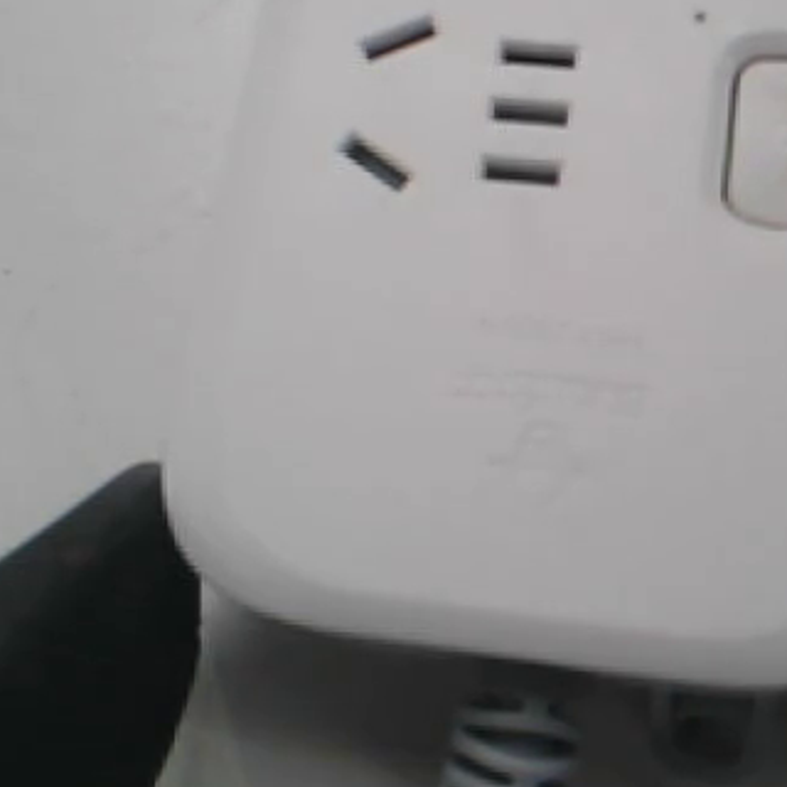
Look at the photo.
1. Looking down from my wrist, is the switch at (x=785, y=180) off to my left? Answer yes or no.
no
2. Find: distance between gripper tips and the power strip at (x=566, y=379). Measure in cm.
3.1 centimeters
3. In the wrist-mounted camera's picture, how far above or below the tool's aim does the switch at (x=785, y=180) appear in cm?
up by 4.2 centimeters
